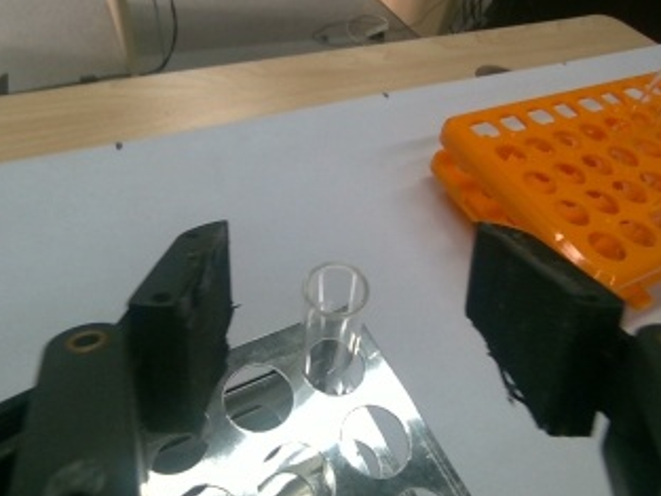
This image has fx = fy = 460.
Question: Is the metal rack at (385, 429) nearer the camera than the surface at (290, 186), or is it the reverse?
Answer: The metal rack at (385, 429).

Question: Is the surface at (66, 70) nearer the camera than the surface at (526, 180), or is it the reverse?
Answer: The surface at (526, 180).

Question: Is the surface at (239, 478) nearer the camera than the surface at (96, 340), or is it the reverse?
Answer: The surface at (96, 340).

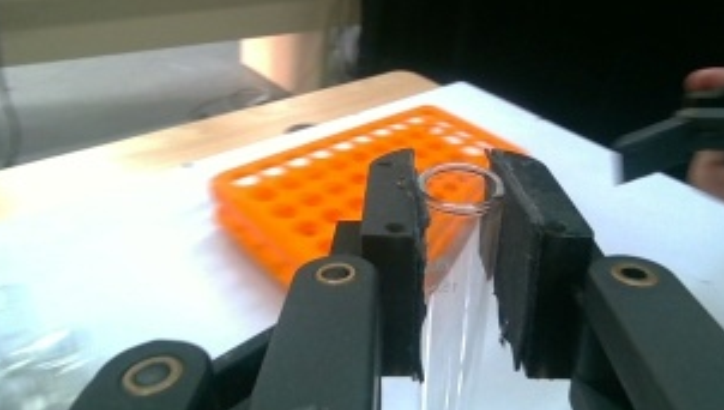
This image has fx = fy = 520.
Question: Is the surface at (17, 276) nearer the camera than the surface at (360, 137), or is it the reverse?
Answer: The surface at (17, 276).

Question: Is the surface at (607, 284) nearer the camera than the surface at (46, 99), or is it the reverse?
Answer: The surface at (607, 284).

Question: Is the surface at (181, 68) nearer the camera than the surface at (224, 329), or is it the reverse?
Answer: The surface at (224, 329).

